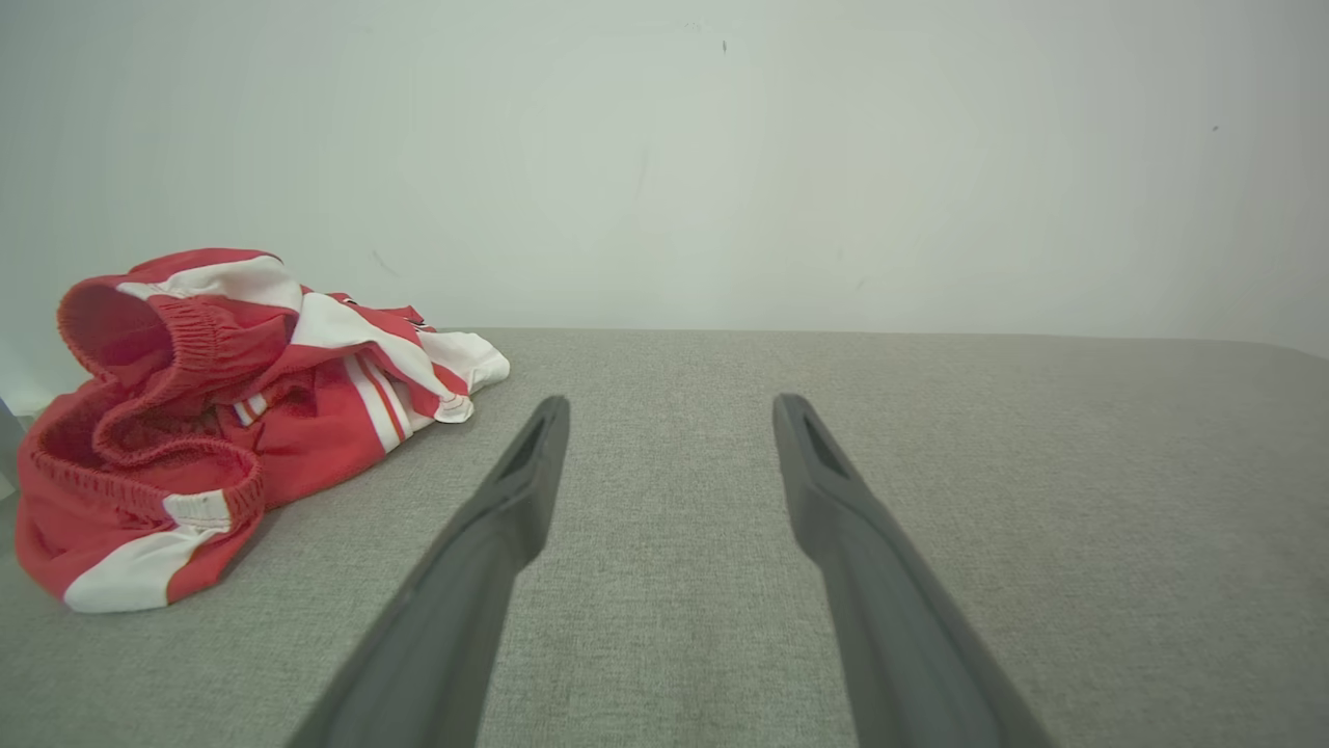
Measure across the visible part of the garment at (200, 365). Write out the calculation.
Physical span ≈ 14.2 cm
Opposite edges: (136, 267), (289, 501)
Span in the image = √((289 - 136)² + (501 - 267)²) = 280 px
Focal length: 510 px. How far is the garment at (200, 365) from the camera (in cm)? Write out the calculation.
Distance from the camera = focal length · physical span / span in the image = 510 · 14.2 / 280 = 25.9 cm
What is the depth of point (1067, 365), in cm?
41.7
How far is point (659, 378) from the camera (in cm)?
38.6
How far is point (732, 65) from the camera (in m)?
0.525
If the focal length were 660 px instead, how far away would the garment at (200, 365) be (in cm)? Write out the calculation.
Distance from the camera = focal length · physical span / span in the image = 660 · 14.2 / 280 = 33.5 cm
